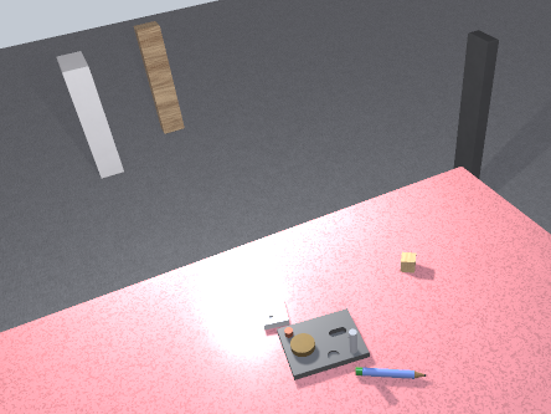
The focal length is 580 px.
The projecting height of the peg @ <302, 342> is 1.2 cm.
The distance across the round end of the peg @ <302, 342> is 4.5 cm.
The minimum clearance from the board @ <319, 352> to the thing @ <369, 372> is 1.9 cm.
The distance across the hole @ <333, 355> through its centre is 2.2 cm.
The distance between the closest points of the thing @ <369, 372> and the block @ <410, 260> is 25.3 cm.
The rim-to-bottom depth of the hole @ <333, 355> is 0.4 cm.
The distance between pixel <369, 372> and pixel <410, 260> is 28.0 cm.
